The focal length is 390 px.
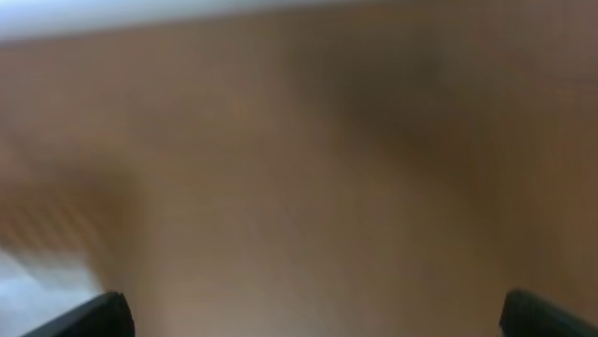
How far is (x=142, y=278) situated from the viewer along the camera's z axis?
283mm

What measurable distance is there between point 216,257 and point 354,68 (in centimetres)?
17.3

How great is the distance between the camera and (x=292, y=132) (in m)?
0.293

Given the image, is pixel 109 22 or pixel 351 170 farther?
pixel 109 22

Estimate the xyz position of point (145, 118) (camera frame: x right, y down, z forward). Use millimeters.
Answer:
(-118, -39, 307)

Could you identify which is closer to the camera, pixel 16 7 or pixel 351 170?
pixel 351 170

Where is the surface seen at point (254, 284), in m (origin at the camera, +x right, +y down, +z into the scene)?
(-0.031, 0.081, 0.275)

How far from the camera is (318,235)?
10.89 inches

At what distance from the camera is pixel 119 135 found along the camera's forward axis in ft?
1.007

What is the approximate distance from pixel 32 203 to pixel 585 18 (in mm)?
441

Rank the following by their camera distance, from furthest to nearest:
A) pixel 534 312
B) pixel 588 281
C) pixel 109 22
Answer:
pixel 109 22, pixel 588 281, pixel 534 312

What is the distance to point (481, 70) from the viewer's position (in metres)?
0.288

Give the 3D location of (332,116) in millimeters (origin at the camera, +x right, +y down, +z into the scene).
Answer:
(25, -38, 293)

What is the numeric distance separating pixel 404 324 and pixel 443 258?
0.169 feet

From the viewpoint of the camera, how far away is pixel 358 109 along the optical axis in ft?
0.958

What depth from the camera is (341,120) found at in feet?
0.956

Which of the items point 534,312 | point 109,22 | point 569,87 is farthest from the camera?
point 109,22

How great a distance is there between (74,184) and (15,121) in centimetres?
7.6

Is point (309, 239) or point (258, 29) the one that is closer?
point (309, 239)

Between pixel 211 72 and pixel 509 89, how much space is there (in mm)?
224

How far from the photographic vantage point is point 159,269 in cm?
28.3

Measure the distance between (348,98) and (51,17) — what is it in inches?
10.12

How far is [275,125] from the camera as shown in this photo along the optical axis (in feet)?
0.970
